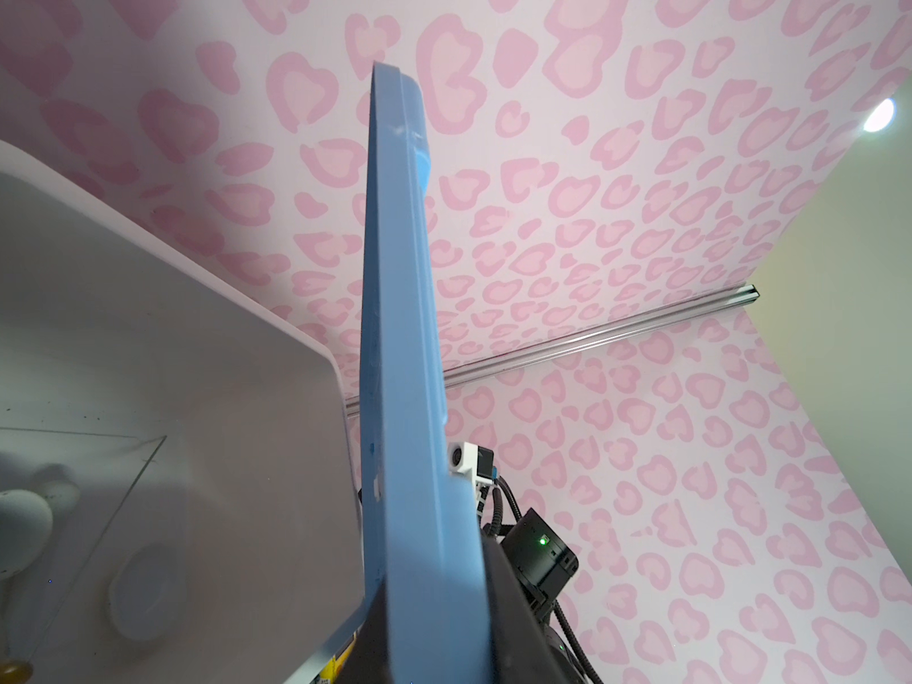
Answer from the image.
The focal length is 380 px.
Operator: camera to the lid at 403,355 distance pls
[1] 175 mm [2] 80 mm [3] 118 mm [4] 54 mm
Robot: 2
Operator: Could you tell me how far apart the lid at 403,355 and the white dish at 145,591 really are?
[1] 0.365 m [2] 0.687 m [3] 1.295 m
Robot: 1
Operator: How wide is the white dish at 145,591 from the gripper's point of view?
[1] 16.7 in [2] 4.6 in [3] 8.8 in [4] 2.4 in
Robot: 4
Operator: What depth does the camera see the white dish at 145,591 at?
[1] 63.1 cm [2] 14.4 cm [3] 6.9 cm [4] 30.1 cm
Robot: 4
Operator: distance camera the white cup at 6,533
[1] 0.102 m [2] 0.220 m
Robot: 2
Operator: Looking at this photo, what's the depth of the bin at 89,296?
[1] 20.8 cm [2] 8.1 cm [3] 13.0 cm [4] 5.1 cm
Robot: 1
